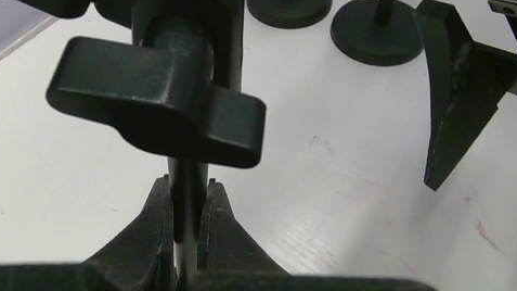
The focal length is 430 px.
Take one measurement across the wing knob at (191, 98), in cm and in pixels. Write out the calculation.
True size: about 4.6 cm
Edge pixels: (68, 43), (263, 130)
Size in the image = sqrt((263 - 68)^2 + (130 - 43)^2) = 214 px
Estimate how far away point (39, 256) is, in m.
0.376
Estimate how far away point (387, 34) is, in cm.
48.8
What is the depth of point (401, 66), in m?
0.478
